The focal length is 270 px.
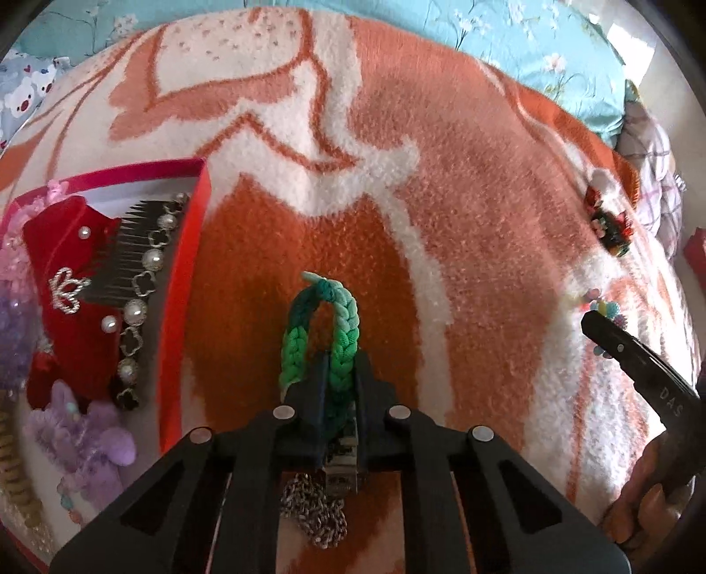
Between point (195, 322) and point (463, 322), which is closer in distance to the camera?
point (195, 322)

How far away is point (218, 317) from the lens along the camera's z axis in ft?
0.426

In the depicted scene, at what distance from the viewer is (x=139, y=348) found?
91mm

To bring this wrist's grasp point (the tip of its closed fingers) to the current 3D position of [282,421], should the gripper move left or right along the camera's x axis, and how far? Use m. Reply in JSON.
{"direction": "left", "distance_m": 0.017}

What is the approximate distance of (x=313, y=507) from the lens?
0.103 meters

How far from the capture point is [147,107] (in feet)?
0.566

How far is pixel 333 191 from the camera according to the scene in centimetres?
19.0

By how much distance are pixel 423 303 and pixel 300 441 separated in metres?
0.107

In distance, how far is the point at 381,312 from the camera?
0.153m

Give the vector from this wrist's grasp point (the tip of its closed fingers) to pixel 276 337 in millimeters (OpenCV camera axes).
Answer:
(-32, -10, 5)

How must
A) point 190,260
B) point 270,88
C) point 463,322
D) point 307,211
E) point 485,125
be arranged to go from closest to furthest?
point 190,260
point 463,322
point 307,211
point 270,88
point 485,125

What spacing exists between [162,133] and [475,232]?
26.7 centimetres

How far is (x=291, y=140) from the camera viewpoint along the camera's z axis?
19.8 cm

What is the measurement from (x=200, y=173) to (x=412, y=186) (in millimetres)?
150

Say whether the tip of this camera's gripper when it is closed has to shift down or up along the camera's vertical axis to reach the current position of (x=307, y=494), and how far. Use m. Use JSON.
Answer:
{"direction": "down", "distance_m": 0.065}

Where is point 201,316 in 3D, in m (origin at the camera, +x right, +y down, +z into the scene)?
(-0.071, 0.014, 0.127)

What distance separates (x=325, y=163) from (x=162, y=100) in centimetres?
18.8

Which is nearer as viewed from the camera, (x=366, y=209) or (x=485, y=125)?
(x=366, y=209)

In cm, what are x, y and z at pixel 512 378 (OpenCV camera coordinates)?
(10.0, 5.1, 12.8)

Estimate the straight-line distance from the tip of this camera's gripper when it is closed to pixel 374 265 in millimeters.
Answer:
65

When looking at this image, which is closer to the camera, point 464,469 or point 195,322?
point 464,469

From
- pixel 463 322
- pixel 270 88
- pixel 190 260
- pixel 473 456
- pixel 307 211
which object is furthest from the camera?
pixel 270 88

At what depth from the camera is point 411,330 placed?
0.479 ft

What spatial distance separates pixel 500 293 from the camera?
15.4 cm

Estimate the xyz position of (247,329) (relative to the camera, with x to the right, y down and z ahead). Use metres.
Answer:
(-0.047, 0.020, 0.132)

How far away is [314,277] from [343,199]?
77 millimetres

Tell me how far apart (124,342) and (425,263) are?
169 mm
